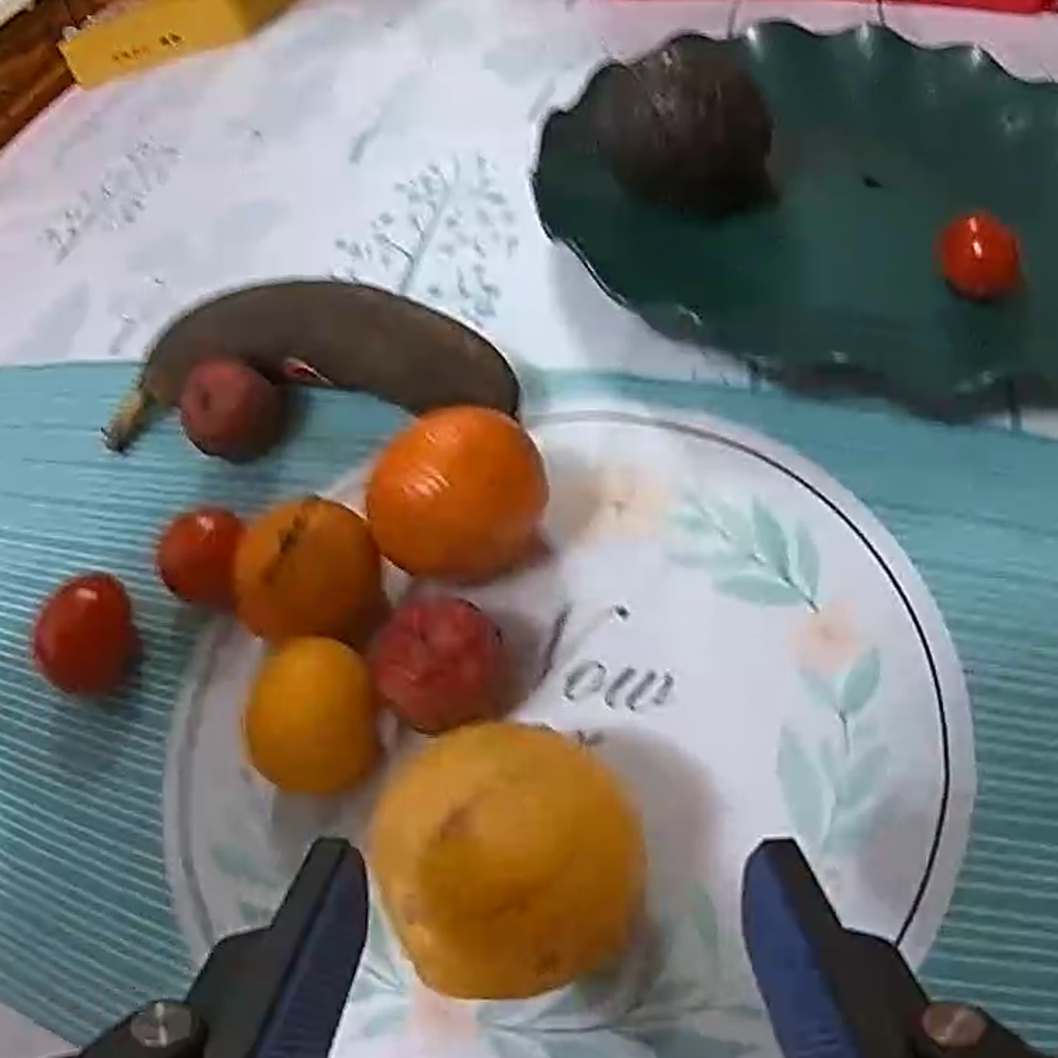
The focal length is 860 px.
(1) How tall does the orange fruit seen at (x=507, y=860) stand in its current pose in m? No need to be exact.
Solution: 0.05
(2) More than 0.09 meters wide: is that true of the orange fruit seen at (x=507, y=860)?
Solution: No
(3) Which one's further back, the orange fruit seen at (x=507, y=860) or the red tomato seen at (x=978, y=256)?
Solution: red tomato
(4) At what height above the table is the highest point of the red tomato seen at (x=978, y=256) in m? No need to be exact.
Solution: 0.03
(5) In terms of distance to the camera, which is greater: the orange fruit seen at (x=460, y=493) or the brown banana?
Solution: brown banana
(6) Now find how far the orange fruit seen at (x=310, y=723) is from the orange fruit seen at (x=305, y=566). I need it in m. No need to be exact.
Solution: 0.04
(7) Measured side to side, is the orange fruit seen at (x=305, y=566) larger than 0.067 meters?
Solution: No
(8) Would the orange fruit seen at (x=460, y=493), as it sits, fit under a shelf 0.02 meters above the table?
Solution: No
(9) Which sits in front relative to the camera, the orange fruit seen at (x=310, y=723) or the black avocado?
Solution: orange fruit
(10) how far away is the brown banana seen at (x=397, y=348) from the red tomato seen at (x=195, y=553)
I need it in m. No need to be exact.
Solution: 0.08
